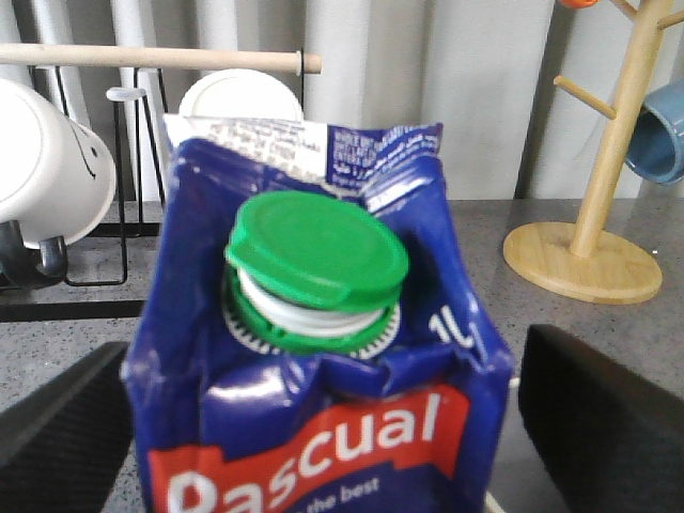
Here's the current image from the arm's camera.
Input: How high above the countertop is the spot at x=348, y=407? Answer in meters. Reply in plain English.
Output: The spot at x=348, y=407 is 0.177 meters above the countertop.
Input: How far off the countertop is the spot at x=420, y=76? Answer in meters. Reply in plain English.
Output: Measured up from the countertop, the spot at x=420, y=76 is at 0.127 meters.
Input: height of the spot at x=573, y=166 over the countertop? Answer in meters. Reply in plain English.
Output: Relative to the countertop, the height of the spot at x=573, y=166 is 0.039 meters.
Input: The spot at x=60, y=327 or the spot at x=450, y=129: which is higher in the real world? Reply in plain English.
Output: Of the spot at x=60, y=327 and the spot at x=450, y=129, the spot at x=450, y=129 is higher.
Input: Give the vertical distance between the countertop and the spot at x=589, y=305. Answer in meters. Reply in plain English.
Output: The spot at x=589, y=305 is 0.000 meters above the countertop.
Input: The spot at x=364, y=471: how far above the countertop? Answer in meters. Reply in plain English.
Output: Relative to the countertop, the height of the spot at x=364, y=471 is 0.164 meters.
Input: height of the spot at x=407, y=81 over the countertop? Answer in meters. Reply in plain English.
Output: Measured up from the countertop, the spot at x=407, y=81 is at 0.121 meters.
